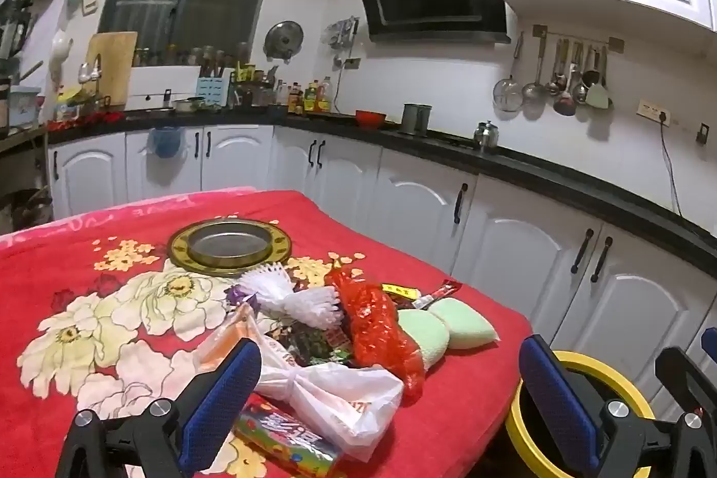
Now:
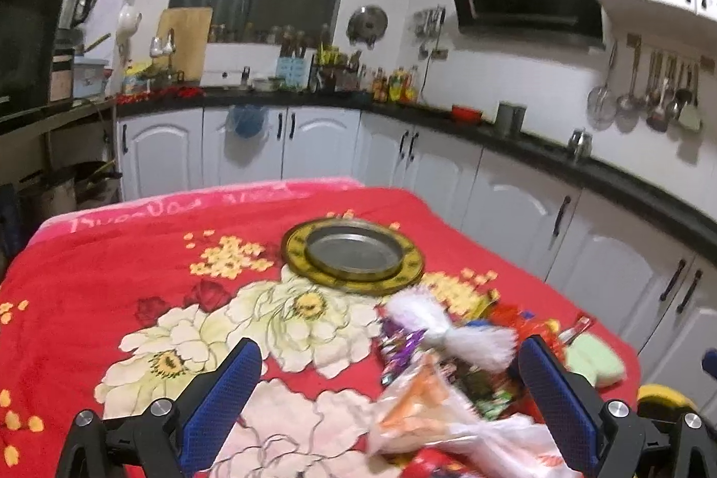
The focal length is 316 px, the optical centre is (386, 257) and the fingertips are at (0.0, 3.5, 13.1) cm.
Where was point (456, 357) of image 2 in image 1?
[295, 320]
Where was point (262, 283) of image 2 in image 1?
[148, 273]
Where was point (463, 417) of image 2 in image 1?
[276, 363]
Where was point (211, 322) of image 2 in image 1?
[103, 304]
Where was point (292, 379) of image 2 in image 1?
[155, 342]
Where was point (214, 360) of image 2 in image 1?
[99, 328]
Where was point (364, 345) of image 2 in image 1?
[220, 315]
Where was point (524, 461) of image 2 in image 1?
[332, 404]
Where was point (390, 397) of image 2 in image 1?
[210, 343]
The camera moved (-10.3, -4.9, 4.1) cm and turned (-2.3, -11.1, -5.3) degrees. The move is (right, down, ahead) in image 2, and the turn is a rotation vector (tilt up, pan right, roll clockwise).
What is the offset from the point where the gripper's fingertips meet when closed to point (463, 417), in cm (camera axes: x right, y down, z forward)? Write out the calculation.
In image 1: (276, 363)
Lens distortion: too large to triangulate
Estimated depth ≈ 19.8 cm
Right of the camera ≈ 5.5 cm
Down from the camera ≈ 11.4 cm
Offset = (right, down, depth) - fingertips = (5.5, 11.4, 19.8) - (0.0, 3.5, 13.1) = (5.5, 7.9, 6.7) cm
Between the fingers? no
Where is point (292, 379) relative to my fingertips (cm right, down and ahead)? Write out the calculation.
In image 1: (155, 342)
Lens distortion: large, but it has little effect on this depth
Without the rotation = (155, 342) rotated by (2.3, 11.1, 5.3) degrees = (234, 304)
Parallax in y = 304 - 379 = -75 px
Pixels from centre = 304 - 257 = 47 px
Depth = (focal length · move down - pixels from centre · move ahead) / parallax = (316 · (-4.9) - 47 · 4.1) / (-75) = (-1548.4 - 192.7) / (-75) = -1741.1 / (-75) = 23.2 cm
Right of the camera ≈ -7.5 cm
Down from the camera ≈ 9.9 cm
Offset = (right, down, depth) - fingertips = (-7.5, 9.9, 23.2) - (0.0, 3.5, 13.1) = (-7.5, 6.4, 10.1) cm
Between the fingers? no
